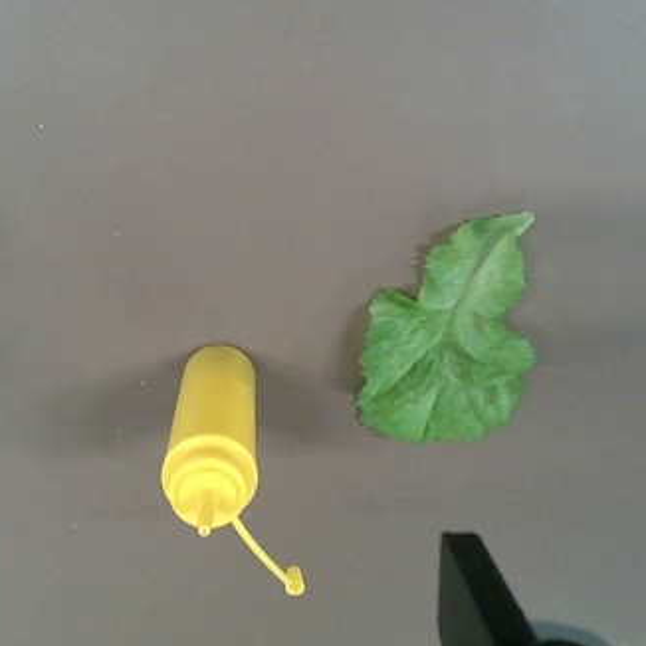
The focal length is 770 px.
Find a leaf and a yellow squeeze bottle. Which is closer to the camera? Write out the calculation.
Leaf: pixel (446, 365), depth ≈ 50.2 cm
Yellow squeeze bottle: pixel (209, 466), depth ≈ 36.6 cm
Compare the depths: 36.6 < 50.2
Closer: yellow squeeze bottle
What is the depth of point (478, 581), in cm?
12.6
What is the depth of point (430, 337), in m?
0.492
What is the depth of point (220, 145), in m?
0.469
